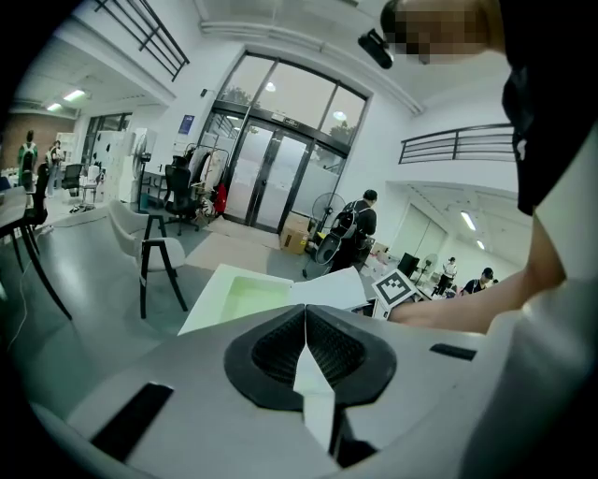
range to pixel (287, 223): 2902 millimetres
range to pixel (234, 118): 2482 millimetres
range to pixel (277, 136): 2783 millimetres
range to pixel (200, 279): 1233 millimetres
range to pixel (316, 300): 360 millimetres
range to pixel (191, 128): 2063 millimetres
